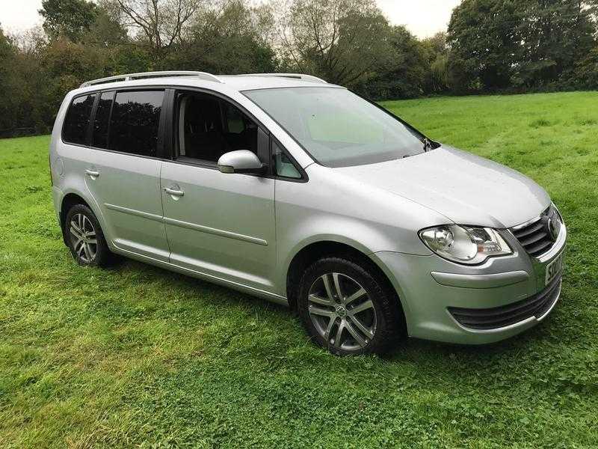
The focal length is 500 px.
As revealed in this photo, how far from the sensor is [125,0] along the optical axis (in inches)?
1062

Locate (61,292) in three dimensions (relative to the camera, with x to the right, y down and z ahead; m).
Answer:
(-2.12, 0.61, 4.49)

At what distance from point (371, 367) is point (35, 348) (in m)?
2.36

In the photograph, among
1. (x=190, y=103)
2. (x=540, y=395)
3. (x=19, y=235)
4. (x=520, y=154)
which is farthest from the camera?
(x=520, y=154)

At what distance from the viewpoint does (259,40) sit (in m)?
30.9

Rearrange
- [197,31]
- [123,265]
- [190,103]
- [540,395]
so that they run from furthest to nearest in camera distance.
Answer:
1. [197,31]
2. [123,265]
3. [190,103]
4. [540,395]

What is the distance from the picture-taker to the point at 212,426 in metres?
2.64

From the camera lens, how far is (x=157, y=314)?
400cm

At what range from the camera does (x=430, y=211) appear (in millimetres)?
2744

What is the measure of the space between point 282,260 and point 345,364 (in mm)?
779

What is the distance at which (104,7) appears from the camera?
27.1 meters

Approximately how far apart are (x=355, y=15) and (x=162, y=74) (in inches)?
1152

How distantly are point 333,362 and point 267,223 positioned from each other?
0.98 metres

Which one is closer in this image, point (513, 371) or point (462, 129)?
point (513, 371)

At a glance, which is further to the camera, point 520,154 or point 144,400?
point 520,154

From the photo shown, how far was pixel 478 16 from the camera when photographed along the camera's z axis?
4319cm

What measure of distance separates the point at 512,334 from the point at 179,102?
290 cm

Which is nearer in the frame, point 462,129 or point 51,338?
point 51,338

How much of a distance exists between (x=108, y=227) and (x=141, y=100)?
3.94 ft

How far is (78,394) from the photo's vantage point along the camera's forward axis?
297cm

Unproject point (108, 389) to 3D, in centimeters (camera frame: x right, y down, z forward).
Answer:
(-114, 99, 300)

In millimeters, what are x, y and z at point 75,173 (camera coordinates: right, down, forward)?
(-2107, -475, 4727)

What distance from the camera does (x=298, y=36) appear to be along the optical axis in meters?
31.2
